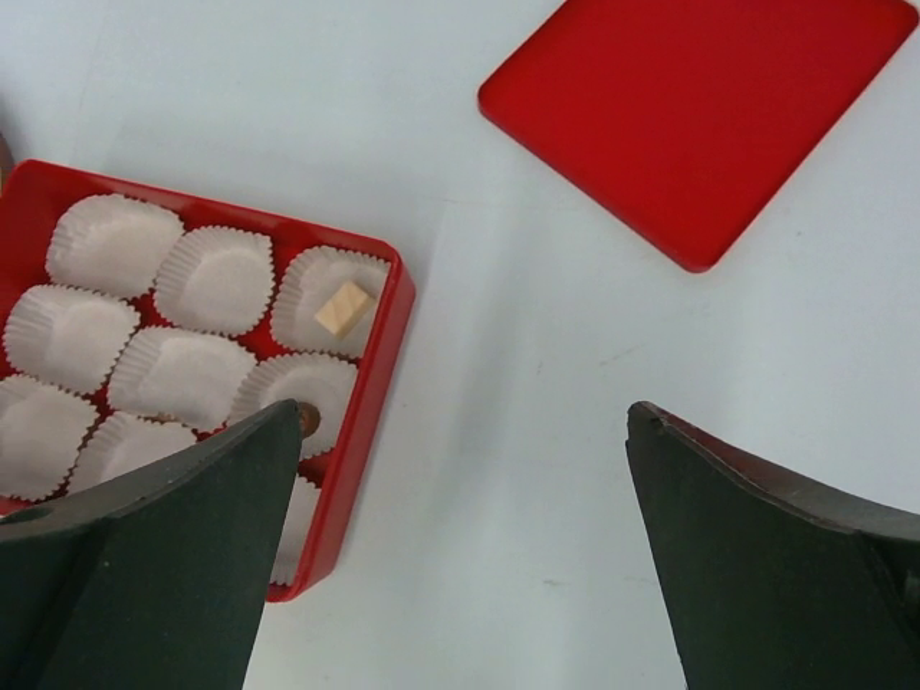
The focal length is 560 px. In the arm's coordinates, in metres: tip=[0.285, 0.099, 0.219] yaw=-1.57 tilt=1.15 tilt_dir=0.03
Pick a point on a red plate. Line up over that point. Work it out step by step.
Red plate: at (679, 108)
Where the gripper would land: (491, 460)
Gap right in the image ≈ 0.132 m
Gap up in the image ≈ 0.234 m
Image right, in the arm's axes = (cos(yaw), sin(yaw)) = (cos(-1.57), sin(-1.57)) = (0.001, -1.000)
Image up, in the arm's axes = (-sin(yaw), cos(yaw)) = (1.000, 0.001)
Move = gap right · image right + gap up · image up = 0.132 · (0.001, -1.000) + 0.234 · (1.000, 0.001) = (0.234, -0.132) m
New position = tip + move = (0.285, 0.099) + (0.234, -0.132) = (0.519, -0.033) m
Length of the move = √(0.234² + (-0.132)²) = 0.269 m
Already lined up (within 0.02 m)? 0.269 ≥ 0.02, so no
